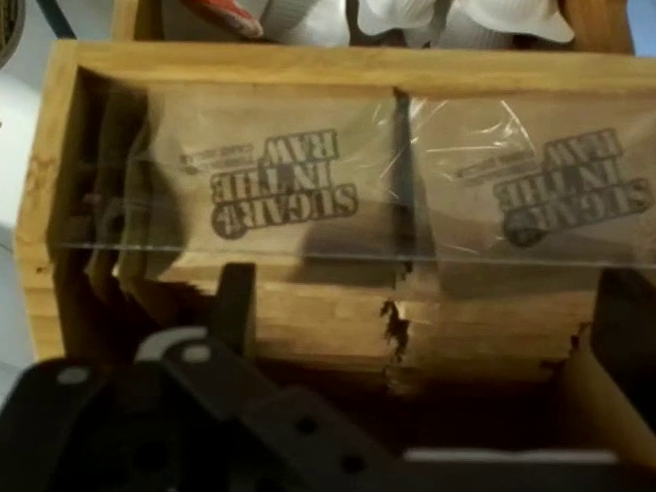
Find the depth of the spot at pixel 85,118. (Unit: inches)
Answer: 6.8
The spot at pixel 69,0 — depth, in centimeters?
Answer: 31.9
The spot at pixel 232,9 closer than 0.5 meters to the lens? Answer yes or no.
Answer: yes
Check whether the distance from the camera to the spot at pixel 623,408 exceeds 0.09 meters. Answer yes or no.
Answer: yes
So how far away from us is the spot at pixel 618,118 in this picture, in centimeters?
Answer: 17.9
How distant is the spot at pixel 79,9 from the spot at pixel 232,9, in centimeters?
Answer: 11.9
